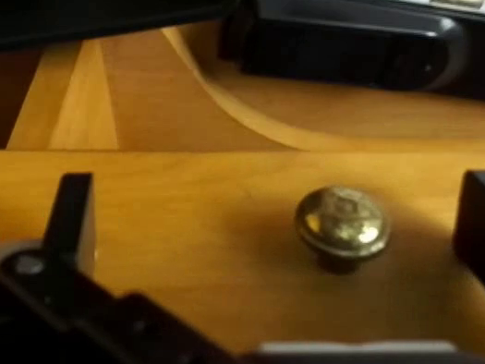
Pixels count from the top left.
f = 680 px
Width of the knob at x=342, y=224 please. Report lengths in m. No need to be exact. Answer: roughly 0.02 metres
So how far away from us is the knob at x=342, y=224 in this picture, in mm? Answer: roughly 159 millimetres
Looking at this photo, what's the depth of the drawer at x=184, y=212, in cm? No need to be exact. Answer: roughly 18 centimetres
